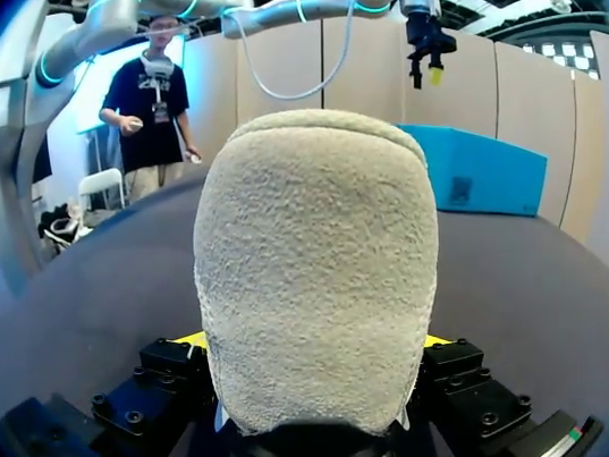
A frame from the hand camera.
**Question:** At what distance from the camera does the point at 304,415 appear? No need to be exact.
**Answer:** I'd say 2 in.

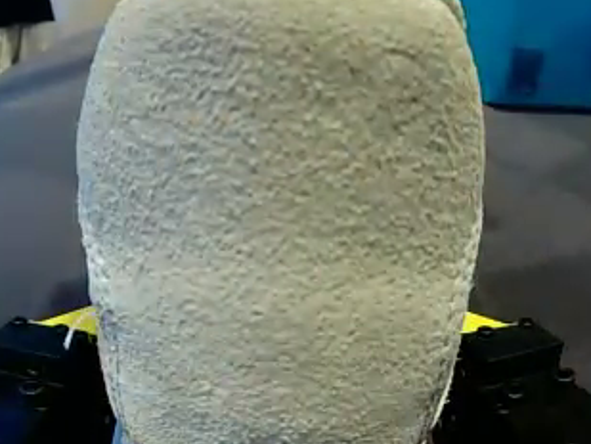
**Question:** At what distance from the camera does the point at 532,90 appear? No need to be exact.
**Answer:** I'd say 14 in.

